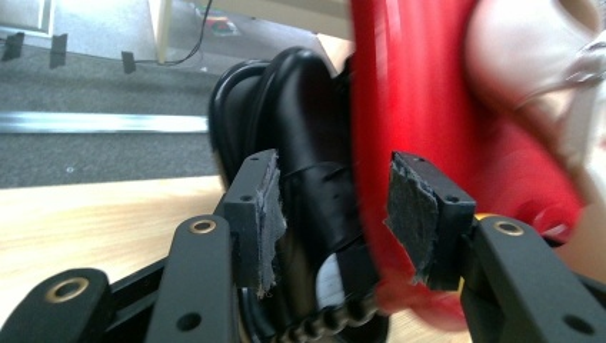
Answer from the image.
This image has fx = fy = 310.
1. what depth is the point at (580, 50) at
about 12.2 cm
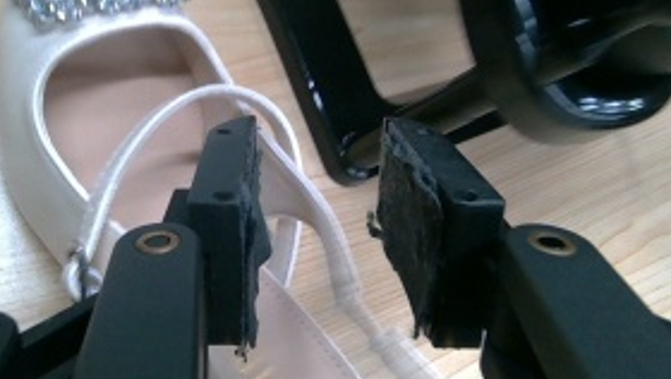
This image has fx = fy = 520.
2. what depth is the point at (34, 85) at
about 14.6 cm
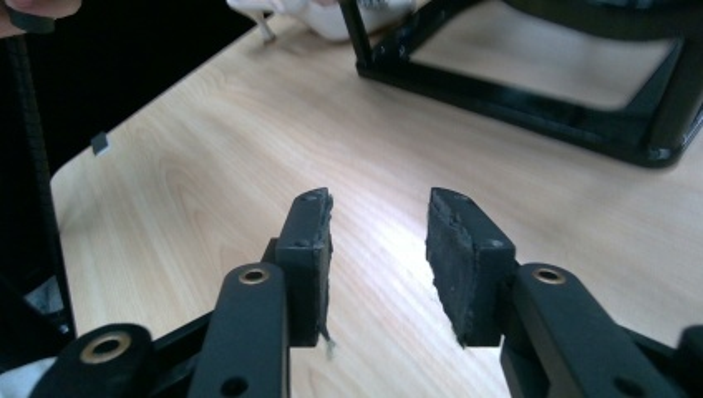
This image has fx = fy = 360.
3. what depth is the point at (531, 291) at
about 6.6 cm
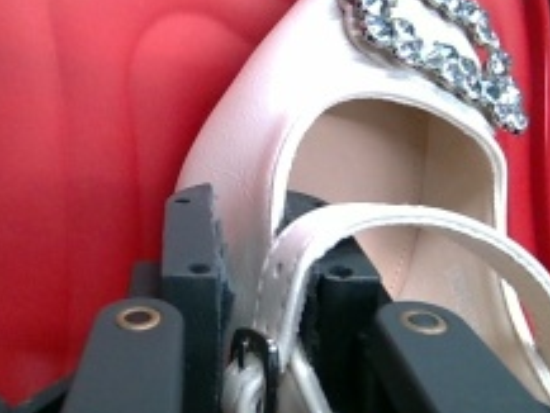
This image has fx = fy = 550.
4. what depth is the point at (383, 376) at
about 7.2 cm
